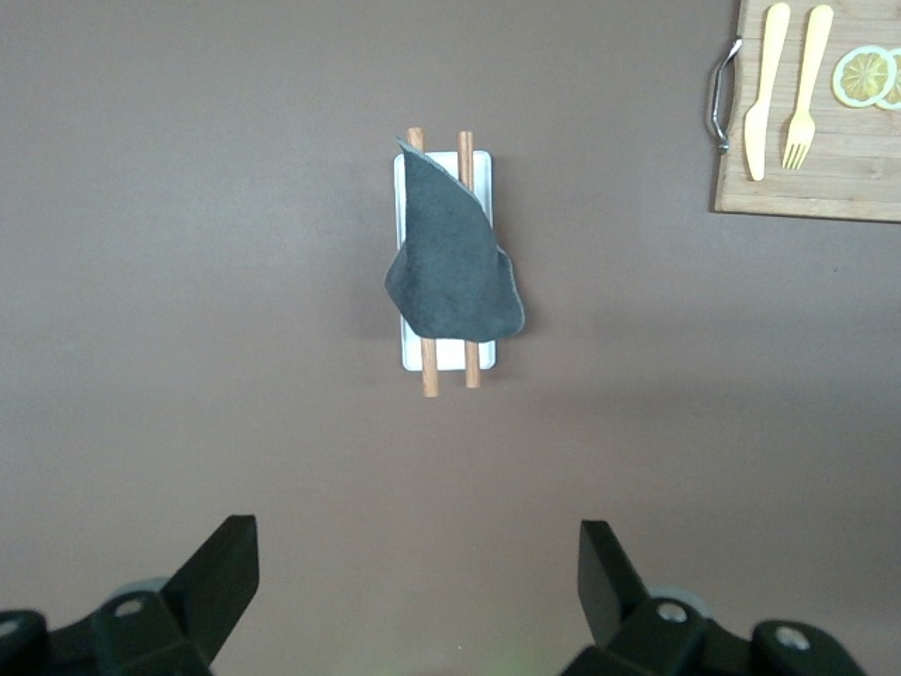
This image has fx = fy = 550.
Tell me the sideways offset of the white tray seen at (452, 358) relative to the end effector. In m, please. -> right by 0.007 m
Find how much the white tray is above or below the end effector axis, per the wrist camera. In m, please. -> up by 0.007 m
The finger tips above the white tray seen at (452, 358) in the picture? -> no
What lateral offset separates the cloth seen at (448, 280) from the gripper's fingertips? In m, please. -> right by 0.004 m
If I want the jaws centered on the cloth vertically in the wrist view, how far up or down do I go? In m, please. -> up by 0.090 m
